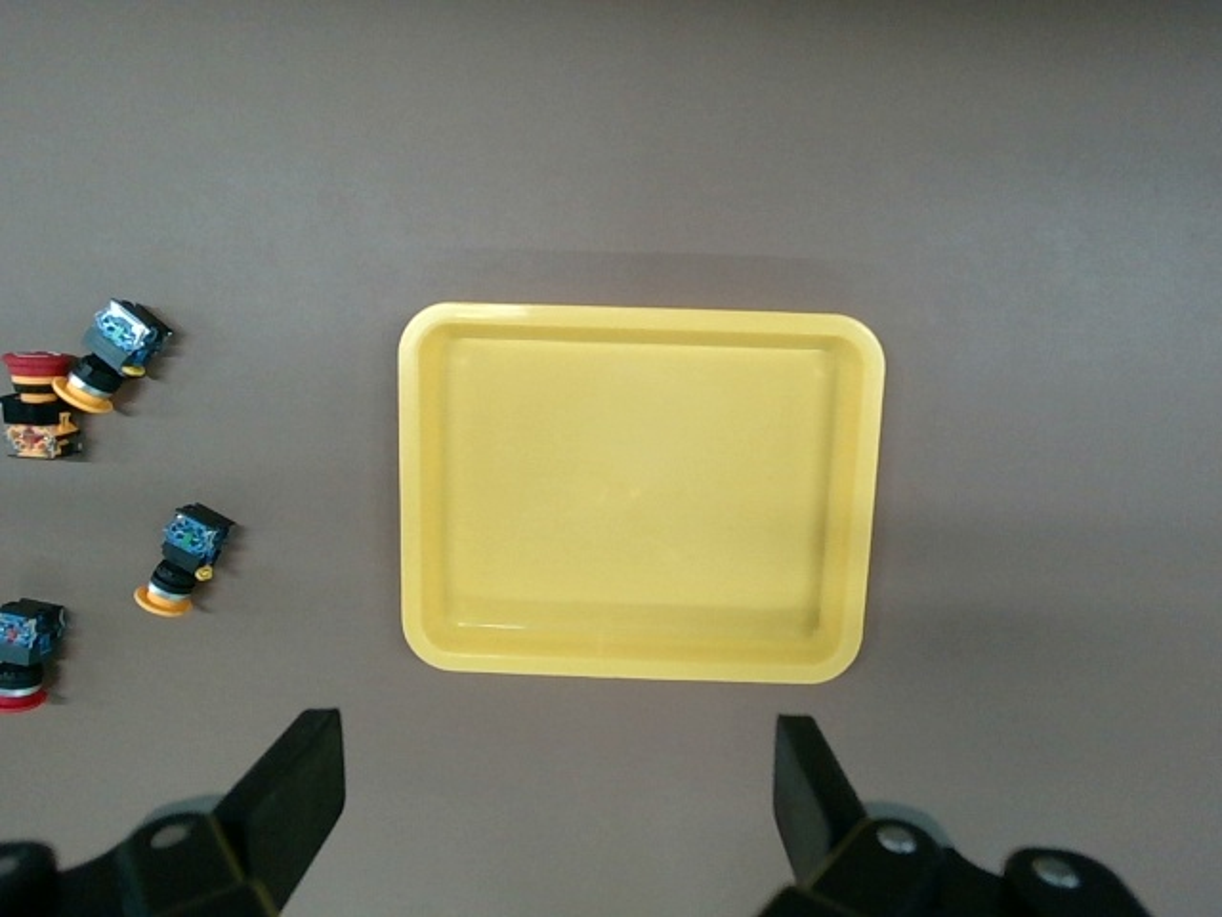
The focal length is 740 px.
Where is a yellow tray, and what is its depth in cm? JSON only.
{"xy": [638, 486], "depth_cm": 55.0}
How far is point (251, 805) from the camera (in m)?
0.114
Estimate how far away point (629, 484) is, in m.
0.550
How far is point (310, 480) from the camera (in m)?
0.555
